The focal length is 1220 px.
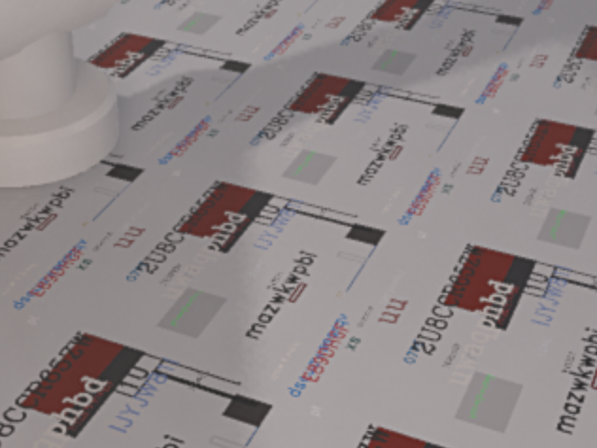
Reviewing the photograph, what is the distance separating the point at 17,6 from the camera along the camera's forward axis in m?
0.64

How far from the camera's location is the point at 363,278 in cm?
63.4

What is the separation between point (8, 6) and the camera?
0.63 metres

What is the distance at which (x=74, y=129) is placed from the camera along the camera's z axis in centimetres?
69.1

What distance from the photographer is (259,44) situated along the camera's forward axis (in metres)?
0.86

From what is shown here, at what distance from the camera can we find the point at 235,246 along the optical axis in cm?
65.5
